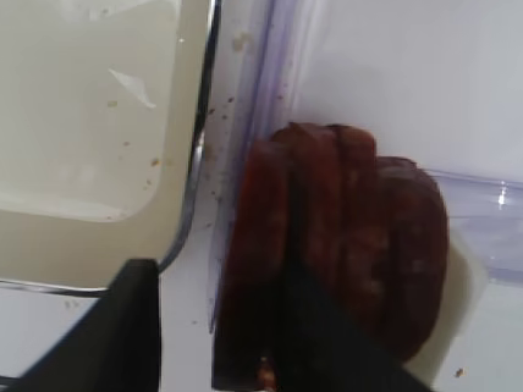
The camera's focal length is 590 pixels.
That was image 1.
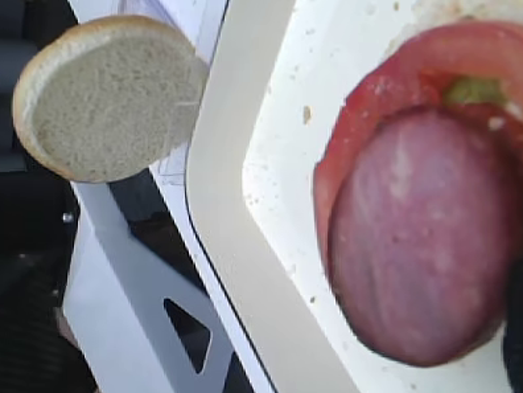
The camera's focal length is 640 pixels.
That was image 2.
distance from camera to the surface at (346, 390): 229 millimetres
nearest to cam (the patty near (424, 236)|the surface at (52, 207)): the patty near (424, 236)
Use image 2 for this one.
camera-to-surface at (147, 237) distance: 448 millimetres
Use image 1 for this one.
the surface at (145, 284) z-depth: 105 millimetres
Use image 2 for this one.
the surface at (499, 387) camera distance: 175 millimetres
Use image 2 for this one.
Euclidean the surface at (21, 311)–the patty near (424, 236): 76 millimetres
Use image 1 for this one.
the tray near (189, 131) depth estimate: 174 millimetres
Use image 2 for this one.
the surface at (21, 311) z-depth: 108 millimetres
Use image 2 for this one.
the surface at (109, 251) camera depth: 432 millimetres
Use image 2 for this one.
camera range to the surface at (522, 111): 132 millimetres
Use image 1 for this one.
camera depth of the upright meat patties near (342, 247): 126 millimetres
